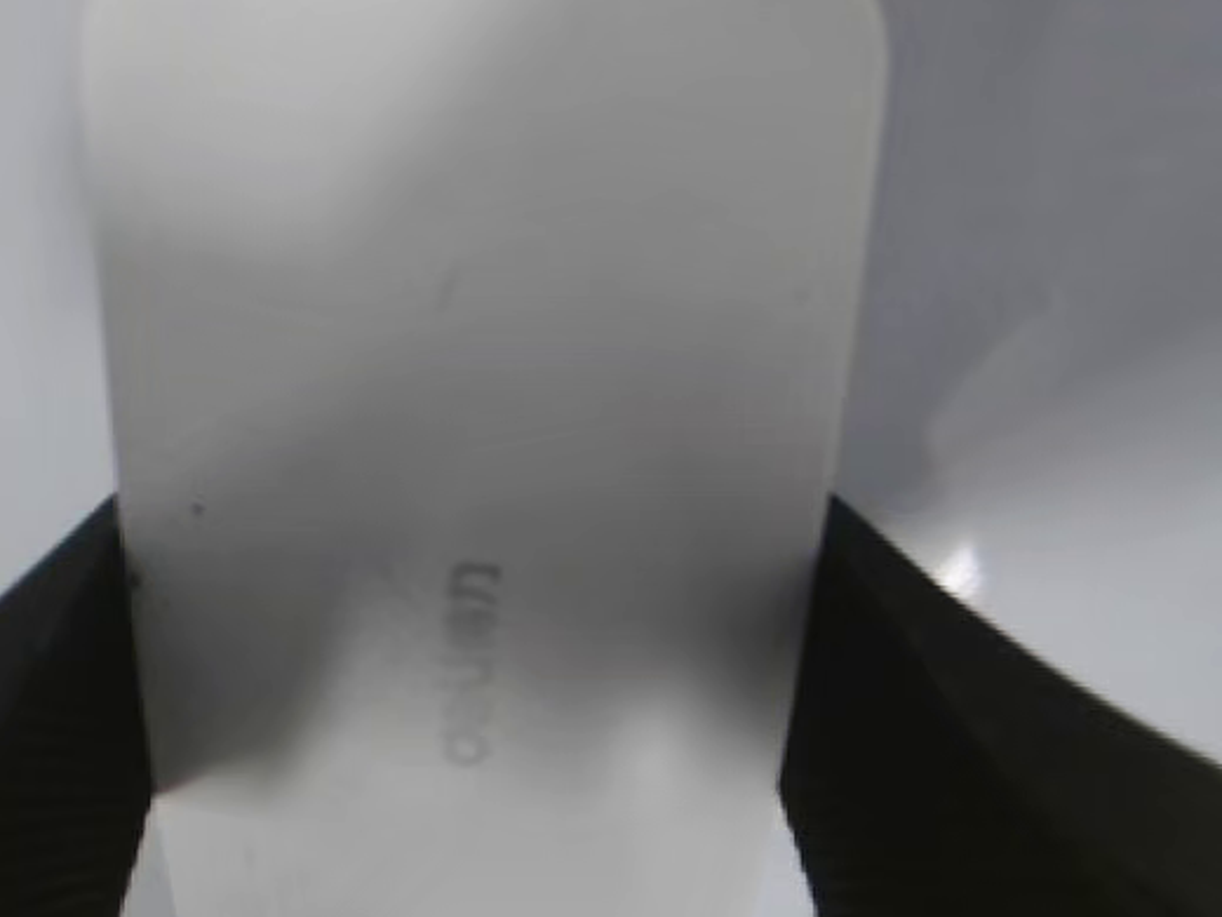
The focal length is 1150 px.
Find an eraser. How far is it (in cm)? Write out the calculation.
Location: (482, 384)
Opposite edges: (111, 392), (844, 392)
Apparent size = 844 - 111 = 733 px
Physical size ≈ 6.2 cm
Distance from the camera = focal length × physical size / apparent size = 1150 × 6.2 / 733 = 9.7 cm
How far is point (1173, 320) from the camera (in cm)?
13.7
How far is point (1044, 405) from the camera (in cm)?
14.5
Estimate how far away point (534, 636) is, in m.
0.104
